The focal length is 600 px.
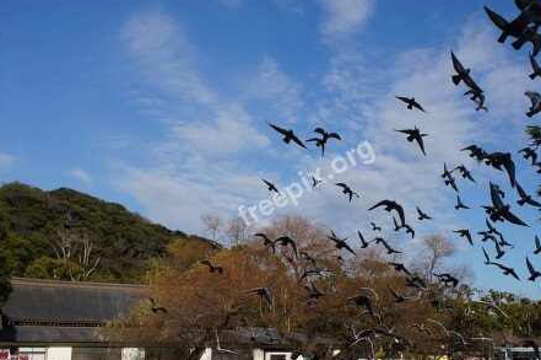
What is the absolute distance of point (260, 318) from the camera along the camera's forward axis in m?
34.8

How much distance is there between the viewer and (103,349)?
124ft

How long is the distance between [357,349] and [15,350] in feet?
64.0

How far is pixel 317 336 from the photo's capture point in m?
34.5

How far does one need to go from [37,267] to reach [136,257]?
26272mm

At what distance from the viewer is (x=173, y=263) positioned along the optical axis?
45898 millimetres

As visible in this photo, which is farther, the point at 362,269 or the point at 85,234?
the point at 85,234

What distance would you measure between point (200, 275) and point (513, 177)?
2260 cm

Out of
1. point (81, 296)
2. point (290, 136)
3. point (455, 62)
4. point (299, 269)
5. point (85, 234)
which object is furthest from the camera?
point (85, 234)

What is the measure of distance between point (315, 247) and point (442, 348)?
11.4 m

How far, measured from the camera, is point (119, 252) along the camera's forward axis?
75.1 metres

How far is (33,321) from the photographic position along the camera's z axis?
3692 centimetres

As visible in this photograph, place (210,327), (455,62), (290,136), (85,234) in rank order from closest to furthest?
(455,62), (290,136), (210,327), (85,234)

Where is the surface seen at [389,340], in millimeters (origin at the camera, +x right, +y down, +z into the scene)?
(6814, 9233, 33396)

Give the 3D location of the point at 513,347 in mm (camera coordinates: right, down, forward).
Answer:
(19168, 13185, 44958)

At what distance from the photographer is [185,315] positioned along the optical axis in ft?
85.2

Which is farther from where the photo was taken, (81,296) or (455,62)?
(81,296)

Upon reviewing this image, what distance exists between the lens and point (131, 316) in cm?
2793

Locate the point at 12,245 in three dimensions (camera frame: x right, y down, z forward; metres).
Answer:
(-17.01, 4.43, 41.85)

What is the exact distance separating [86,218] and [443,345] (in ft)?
178

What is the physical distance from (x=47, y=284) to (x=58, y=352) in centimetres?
628

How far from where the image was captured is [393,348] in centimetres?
3362

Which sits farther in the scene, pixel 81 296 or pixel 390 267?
pixel 81 296
